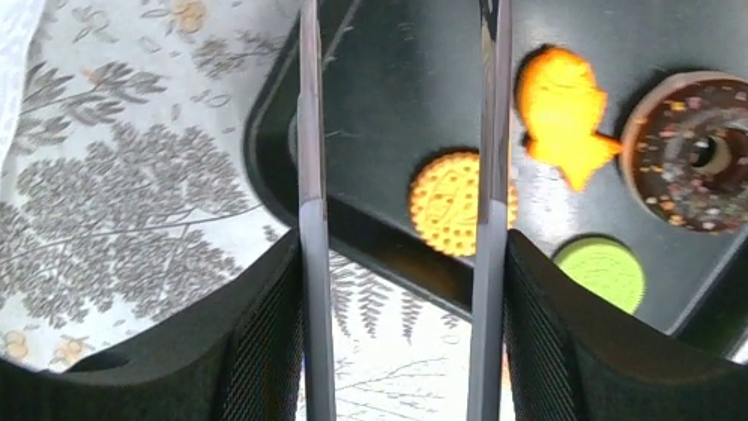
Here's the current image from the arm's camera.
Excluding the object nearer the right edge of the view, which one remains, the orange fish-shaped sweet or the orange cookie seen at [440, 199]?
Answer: the orange cookie
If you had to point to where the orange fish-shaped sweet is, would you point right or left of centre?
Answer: right
